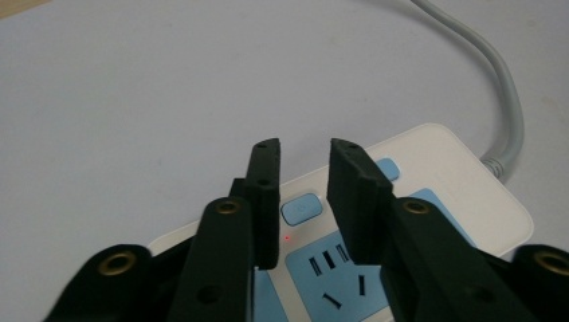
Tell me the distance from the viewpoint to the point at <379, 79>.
21.4 centimeters
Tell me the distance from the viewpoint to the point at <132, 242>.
15.8 centimeters
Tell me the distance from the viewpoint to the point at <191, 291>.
5.2 centimeters
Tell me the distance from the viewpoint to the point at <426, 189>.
13.6 centimeters
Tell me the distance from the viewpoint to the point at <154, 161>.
18.4 centimeters
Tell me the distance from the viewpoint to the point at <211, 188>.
17.4 centimeters
